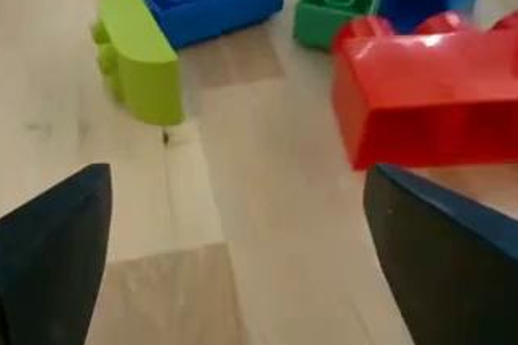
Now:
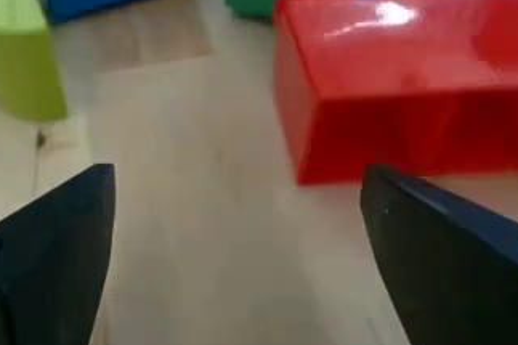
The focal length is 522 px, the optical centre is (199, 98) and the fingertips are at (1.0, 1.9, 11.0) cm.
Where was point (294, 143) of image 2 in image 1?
[350, 141]
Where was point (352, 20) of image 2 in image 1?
[391, 53]
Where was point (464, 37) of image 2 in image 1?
[473, 65]
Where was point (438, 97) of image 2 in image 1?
[454, 107]
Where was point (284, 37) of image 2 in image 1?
[341, 65]
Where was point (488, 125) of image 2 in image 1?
[492, 127]
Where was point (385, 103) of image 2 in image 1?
[416, 111]
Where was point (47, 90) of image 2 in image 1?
[171, 103]
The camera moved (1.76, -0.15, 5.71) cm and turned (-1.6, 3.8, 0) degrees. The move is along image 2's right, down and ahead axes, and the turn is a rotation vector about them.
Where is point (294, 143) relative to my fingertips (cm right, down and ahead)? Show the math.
Same point in image 1: (350, 141)
Lens distortion: small
Without the rotation = (350, 141) rotated by (1.6, -3.8, 0) degrees = (313, 126)
Parallax in x = 313 - 294 = 19 px
Pixels from centre = 313 - 199 = 114 px
Depth = (focal length × move right - pixels from centre × move ahead) / parallax = (522 × 1.76 - 114 × 5.71) / 19 = (918.72 - 650.94) / 19 = 267.78 / 19 = 14.1 cm
Right of the camera = (x - centre x) × depth / focal length = (294 - 199) × 14.1 / 522 = 2.6 cm
Down from the camera = (y - centre y) × depth / focal length = (143 - 98) × 14.1 / 522 = 1.2 cm
From the fingertips = (right, down, depth) - fingertips = (2.6, 1.2, 14.1) - (1.0, 1.9, 11.0) = (1.6, -0.7, 3.1) cm
Would closing now pinch that exact spot? no
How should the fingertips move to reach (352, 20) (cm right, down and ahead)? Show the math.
Same point in image 1: (391, 53)
Lens distortion: small
Without the rotation = (391, 53) rotated by (1.6, -3.8, 0) degrees = (353, 39)
Parallax in y = 39 - 20 = 19 px
Pixels from centre = 39 - 98 = -59 px
Depth = (focal length × move down - pixels from centre × move ahead) / parallax = (522 × (-0.15) - (-59) × 5.71) / 19 = (-78.3 - (-336.89)) / 19 = 258.59 / 19 = 13.6 cm
Right of the camera = (x - centre x) × depth / focal length = (352 - 199) × 13.6 / 522 = 4.0 cm
Down from the camera = (y - centre y) × depth / focal length = (20 - 98) × 13.6 / 522 = -2.0 cm
From the fingertips = (right, down, depth) - fingertips = (4.0, -2.0, 13.6) - (1.0, 1.9, 11.0) = (3.0, -3.9, 2.6) cm
Would closing now pinch that exact spot? no
